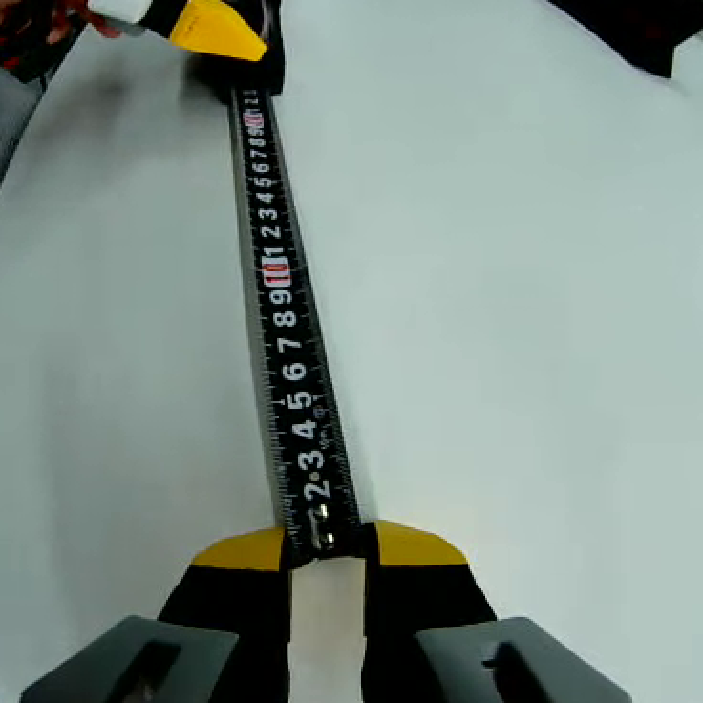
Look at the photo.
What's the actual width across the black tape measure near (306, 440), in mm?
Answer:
22 mm
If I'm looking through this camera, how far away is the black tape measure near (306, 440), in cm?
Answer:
11.6 cm
